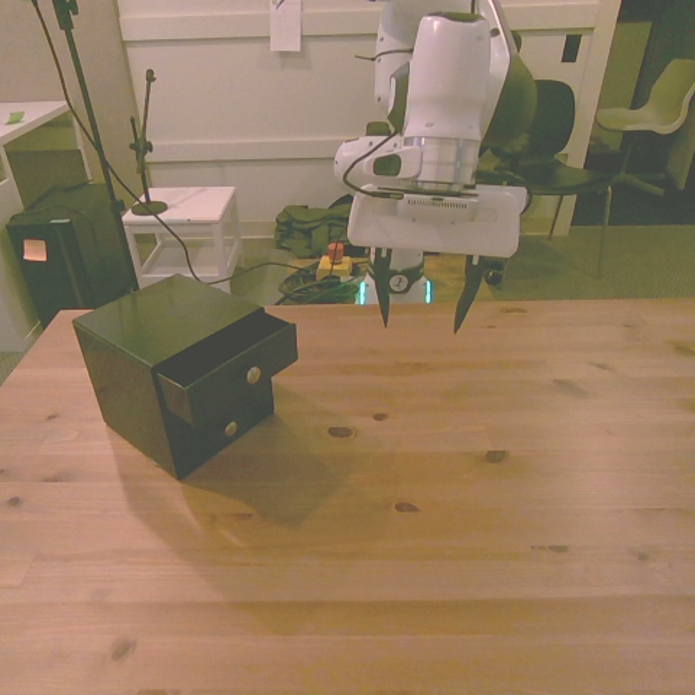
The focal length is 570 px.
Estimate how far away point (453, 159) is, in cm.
61.5
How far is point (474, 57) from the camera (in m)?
0.58
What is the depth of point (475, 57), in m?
0.59
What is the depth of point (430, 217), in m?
0.66
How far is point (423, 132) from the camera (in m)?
0.62
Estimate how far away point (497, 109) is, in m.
0.68
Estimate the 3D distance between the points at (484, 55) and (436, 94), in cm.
6.1
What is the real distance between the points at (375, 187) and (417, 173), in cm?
5.1
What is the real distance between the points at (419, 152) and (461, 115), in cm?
5.6
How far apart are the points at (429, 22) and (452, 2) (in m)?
0.21
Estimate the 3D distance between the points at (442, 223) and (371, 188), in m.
0.09
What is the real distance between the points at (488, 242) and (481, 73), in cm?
18.0
